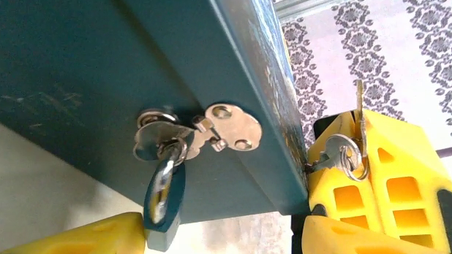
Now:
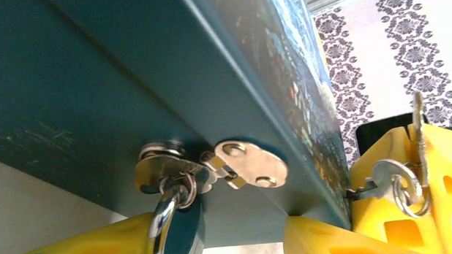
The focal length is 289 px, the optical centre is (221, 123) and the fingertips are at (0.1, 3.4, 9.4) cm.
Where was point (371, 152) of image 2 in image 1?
[324, 134]
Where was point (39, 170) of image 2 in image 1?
[38, 134]
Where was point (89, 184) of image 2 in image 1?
[84, 150]
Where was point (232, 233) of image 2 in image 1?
[206, 205]
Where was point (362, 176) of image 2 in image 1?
[317, 154]
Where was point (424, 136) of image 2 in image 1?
[364, 115]
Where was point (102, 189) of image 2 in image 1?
[94, 156]
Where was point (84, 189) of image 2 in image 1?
[77, 156]
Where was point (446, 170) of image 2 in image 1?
[380, 143]
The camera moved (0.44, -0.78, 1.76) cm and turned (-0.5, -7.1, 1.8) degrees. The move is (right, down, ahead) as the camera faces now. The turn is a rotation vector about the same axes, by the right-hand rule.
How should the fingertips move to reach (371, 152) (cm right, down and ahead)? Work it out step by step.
Same point in image 1: (324, 134)
Lens distortion: small
Corrected for the turn = (324, 134) rotated by (0.5, 7.1, -1.8) degrees = (367, 128)
Shift in y = 128 − 152 = -24 px
Pixels from centre = 128 − 123 = 5 px
Depth = (focal length × move down − pixels from centre × move ahead) / shift = (289 × (-0.78) − 5 × 1.76) / (-24) = (-225.42 − 8.8) / (-24) = -234.22 / (-24) = 9.8 cm
Right of the camera = (x − centre x) × depth / focal length = (371 − 221) × 9.8 / 289 = 5.1 cm
Down from the camera = (y − centre y) × depth / focal length = (152 − 123) × 9.8 / 289 = 1.0 cm
Offset = (right, down, depth) − fingertips = (5.1, 1.0, 9.8) − (0.1, 3.4, 9.4) = (5.0, -2.4, 0.4) cm
Would the fingertips close on that exact spot? no
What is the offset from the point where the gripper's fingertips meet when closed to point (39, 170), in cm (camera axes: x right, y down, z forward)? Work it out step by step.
Same point in image 1: (38, 134)
Lens distortion: small
Corrected for the turn = (38, 134) rotated by (0.5, 7.1, -1.8) degrees = (85, 136)
Shift in x = 85 − 39 = 46 px
Pixels from centre = 85 − 221 = -136 px
Depth = (focal length × move right − pixels from centre × move ahead) / shift = (289 × 0.44 − (-136) × 1.76) / 46 = (127.16 − (-239.36)) / 46 = 366.52 / 46 = 8.0 cm
Right of the camera = (x − centre x) × depth / focal length = (39 − 221) × 8.0 / 289 = -5.0 cm
Down from the camera = (y − centre y) × depth / focal length = (170 − 123) × 8.0 / 289 = 1.3 cm
Offset = (right, down, depth) − fingertips = (-5.0, 1.3, 8.0) − (0.1, 3.4, 9.4) = (-5.1, -2.1, -1.4) cm
Would the fingertips close on that exact spot? no
